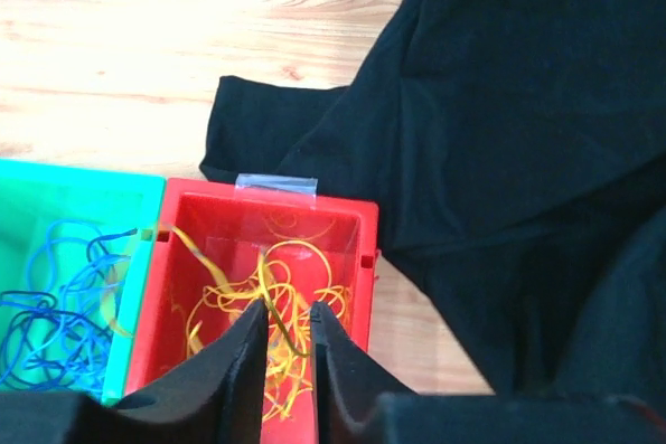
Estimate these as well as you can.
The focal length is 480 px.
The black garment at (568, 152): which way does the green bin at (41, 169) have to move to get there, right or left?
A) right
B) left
A
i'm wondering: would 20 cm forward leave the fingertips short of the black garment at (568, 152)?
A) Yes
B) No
B
